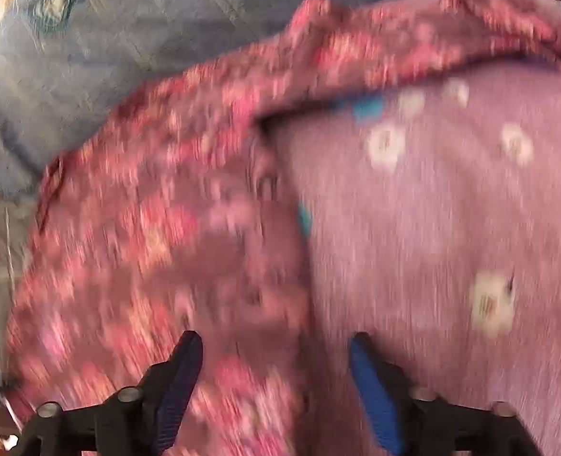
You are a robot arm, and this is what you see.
The distance from the camera to the lilac cloth seen at x=482, y=218 comes out to 103 mm.
In camera coordinates, the spot at pixel x=317, y=86 has a depth of 168 mm.
Between the spot at pixel x=52, y=98 and the spot at pixel x=497, y=305, the nearer to the camera turns out to be the spot at pixel x=497, y=305.
Looking through the camera, the spot at pixel x=65, y=109 is about 401 mm away.
